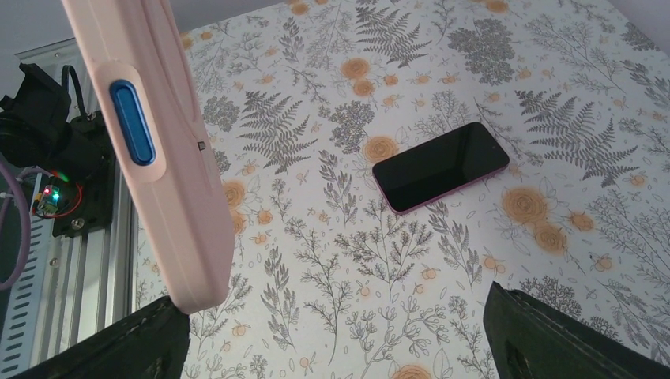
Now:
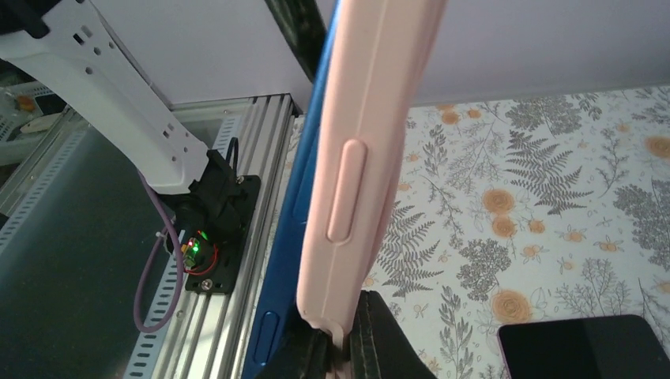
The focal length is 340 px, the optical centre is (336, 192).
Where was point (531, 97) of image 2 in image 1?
out of view
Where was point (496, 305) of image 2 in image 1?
[368, 152]
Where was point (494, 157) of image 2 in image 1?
[346, 33]
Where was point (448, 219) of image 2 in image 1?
[313, 95]
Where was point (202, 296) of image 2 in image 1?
[77, 238]
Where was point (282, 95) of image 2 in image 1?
hidden
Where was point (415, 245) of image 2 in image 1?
[288, 125]
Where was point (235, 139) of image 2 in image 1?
[69, 67]
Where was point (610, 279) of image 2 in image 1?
[453, 104]
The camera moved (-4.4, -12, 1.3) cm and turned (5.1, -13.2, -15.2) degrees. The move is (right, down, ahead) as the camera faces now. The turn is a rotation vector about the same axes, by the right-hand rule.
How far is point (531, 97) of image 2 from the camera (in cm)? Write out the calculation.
Same point in image 1: out of view, so can't triangulate
Depth ≈ 56.2 cm
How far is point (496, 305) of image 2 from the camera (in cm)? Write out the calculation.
Same point in image 1: (368, 152)
Lens distortion: small
Corrected for the turn = (368, 152) rotated by (-5.1, 13.2, 15.2) degrees = (455, 202)
Shift in y = 202 - 305 = -103 px
Pixels from centre = 202 - 192 = 10 px
Depth = (focal length * move down - pixels from centre * move ahead) / shift = (340 * (-12) - 10 * 1.3) / (-103) = (-4080 - 13) / (-103) = -4093 / (-103) = 39.7 cm
